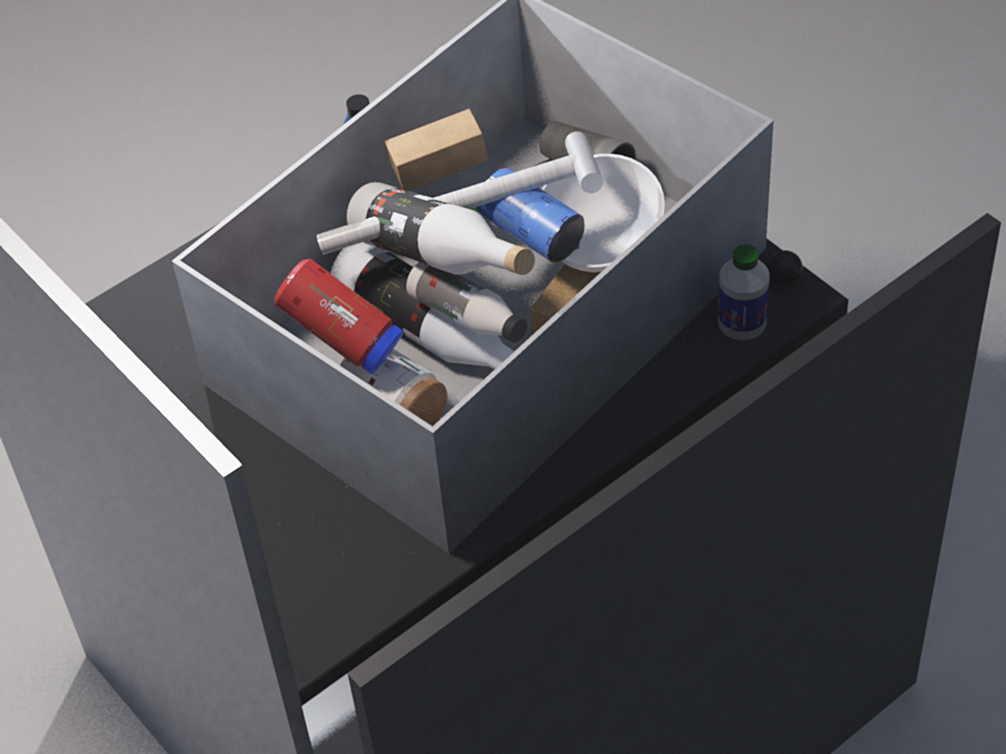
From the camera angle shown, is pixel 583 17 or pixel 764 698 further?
pixel 583 17

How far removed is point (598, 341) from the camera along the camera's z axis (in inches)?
92.89

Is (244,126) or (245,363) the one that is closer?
(245,363)

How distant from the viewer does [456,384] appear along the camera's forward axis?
97.78 inches

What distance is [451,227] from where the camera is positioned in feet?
7.682

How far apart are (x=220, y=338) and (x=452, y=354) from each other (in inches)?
10.91

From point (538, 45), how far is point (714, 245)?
0.381 m

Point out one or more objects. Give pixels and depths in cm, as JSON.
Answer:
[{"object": "bottle", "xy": [409, 313], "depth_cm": 247.9}]

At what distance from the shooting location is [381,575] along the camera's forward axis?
2315 millimetres

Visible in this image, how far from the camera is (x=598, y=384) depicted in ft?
7.924

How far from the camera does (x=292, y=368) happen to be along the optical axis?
230.0cm

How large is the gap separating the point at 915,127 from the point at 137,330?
168.1 cm

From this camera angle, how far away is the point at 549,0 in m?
3.974

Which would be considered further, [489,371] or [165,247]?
[165,247]

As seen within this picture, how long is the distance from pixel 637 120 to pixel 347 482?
605 millimetres

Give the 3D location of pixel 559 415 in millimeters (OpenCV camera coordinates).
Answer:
(65, 44, 2376)

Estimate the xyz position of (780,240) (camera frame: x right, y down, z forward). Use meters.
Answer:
(0.474, -0.235, 3.535)

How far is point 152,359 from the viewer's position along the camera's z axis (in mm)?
2541
